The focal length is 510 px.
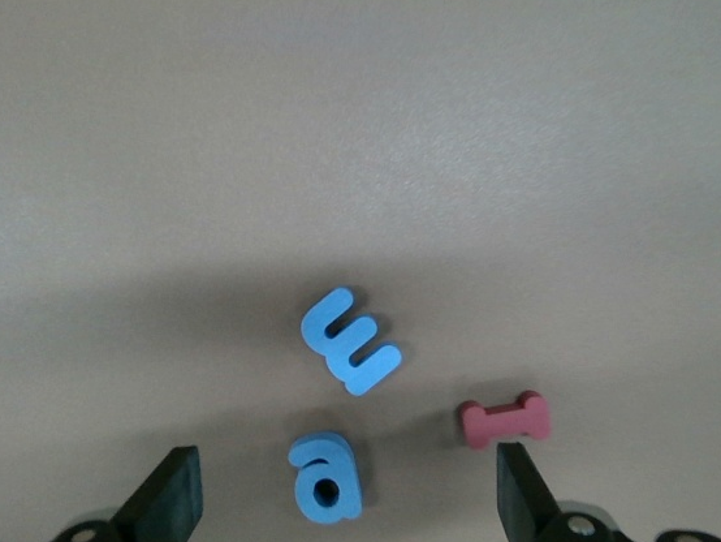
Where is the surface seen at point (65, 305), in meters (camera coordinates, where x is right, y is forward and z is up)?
(-0.109, 0.191, -0.013)

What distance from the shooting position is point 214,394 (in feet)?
0.64

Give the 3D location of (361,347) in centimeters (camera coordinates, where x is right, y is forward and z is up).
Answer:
(0.0, 19.2, -2.9)

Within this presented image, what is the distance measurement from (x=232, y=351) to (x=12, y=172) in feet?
0.33

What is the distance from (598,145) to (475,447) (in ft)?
0.40

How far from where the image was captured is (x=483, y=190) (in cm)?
18.5

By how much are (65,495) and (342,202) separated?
0.15 meters

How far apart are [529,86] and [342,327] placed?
112 millimetres

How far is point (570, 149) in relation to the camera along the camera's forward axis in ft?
0.60

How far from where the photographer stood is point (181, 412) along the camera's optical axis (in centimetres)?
19.4

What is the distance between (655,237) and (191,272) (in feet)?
0.57

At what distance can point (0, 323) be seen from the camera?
191mm

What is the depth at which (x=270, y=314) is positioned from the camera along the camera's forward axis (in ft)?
0.63

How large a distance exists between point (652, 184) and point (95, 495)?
0.796ft

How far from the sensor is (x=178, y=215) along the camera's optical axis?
18.7cm

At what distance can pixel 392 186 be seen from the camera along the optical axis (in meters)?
0.18

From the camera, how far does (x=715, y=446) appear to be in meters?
0.19

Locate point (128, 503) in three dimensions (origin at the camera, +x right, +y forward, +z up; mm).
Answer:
(-54, 119, -54)
